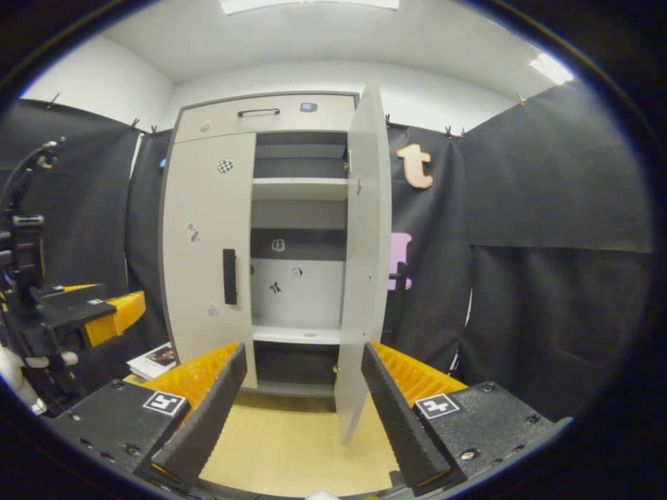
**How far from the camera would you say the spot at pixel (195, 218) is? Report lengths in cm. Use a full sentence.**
In camera coordinates, the spot at pixel (195, 218) has a depth of 50.2 cm.

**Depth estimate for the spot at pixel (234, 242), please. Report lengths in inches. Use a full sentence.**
From where the picture was taken, the spot at pixel (234, 242) is about 20.4 in away.

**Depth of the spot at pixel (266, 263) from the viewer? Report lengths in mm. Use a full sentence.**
In this image, the depth of the spot at pixel (266, 263) is roughly 874 mm.

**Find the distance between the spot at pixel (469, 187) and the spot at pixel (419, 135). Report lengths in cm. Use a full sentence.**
The real-world distance between the spot at pixel (469, 187) and the spot at pixel (419, 135) is approximately 44.0 cm.

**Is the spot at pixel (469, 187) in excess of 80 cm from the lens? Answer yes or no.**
yes

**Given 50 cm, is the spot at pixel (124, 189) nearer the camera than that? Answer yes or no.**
no

